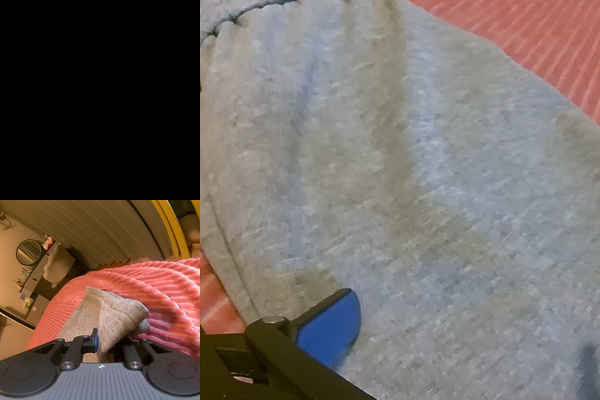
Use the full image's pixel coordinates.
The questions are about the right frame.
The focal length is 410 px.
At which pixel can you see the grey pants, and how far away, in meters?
(404,164), 0.186 meters

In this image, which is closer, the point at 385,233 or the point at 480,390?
the point at 480,390

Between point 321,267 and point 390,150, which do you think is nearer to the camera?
point 321,267

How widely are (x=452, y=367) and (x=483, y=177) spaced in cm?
9.1

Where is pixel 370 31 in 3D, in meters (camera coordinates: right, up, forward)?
(-0.021, 0.102, 0.235)

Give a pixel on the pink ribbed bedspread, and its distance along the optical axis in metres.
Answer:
(594, 18), 0.407 metres

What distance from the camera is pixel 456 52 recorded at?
0.242 metres

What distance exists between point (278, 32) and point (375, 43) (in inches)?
2.31

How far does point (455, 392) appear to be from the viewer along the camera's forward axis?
0.409 feet

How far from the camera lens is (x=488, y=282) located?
0.513ft

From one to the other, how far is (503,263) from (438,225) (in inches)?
1.23

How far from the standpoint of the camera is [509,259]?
6.46 inches

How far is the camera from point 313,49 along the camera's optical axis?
215 mm

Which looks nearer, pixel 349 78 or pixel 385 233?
pixel 385 233

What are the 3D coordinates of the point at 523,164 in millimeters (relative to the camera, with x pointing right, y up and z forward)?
(61, 18, 195)

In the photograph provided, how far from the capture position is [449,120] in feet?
0.673

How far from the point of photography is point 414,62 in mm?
226

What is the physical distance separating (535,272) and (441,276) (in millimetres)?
41

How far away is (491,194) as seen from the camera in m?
0.182
